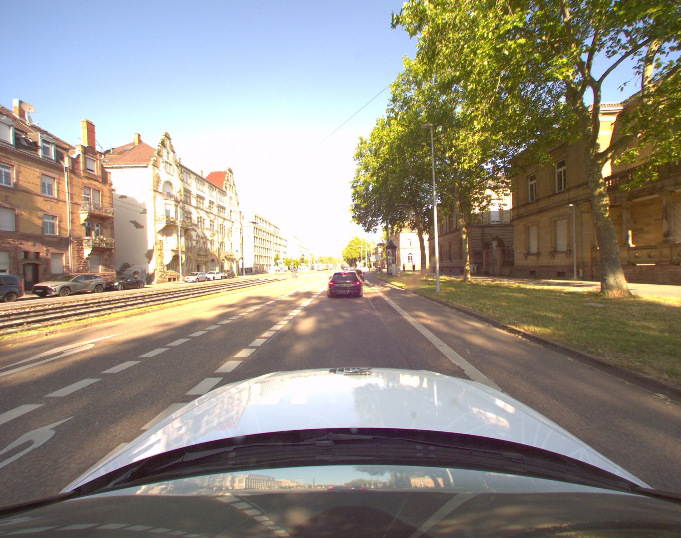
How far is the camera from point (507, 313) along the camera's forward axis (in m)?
7.14

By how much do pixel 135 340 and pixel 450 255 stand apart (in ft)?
117

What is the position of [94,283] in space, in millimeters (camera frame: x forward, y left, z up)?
(23082, 20969, -1235)

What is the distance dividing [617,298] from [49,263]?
37.9 metres

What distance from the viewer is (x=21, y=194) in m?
22.1

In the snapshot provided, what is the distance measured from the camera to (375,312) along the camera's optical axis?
8903 mm

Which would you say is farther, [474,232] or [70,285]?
[474,232]

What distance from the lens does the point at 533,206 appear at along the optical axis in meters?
19.1

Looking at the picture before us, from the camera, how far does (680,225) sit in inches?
478

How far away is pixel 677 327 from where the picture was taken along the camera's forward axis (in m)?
4.80

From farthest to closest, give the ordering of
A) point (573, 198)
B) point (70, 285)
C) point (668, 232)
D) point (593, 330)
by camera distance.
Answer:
point (70, 285) > point (573, 198) > point (668, 232) > point (593, 330)

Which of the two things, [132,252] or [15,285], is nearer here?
[15,285]

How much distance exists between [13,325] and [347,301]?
1147 centimetres

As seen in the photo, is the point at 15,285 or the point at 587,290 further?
the point at 15,285

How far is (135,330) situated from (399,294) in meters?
11.5

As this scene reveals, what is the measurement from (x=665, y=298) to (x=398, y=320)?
25.3ft

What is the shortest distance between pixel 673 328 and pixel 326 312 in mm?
8055

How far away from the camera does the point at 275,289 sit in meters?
19.1

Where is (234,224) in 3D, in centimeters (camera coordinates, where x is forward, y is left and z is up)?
(6181, 2460, 1020)

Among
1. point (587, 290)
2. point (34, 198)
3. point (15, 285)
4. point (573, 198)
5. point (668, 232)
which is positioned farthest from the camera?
point (34, 198)

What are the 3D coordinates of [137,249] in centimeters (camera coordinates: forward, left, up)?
(3625, 2732, 258)

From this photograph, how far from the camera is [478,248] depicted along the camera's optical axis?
2865cm

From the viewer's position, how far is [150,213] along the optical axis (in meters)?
36.1
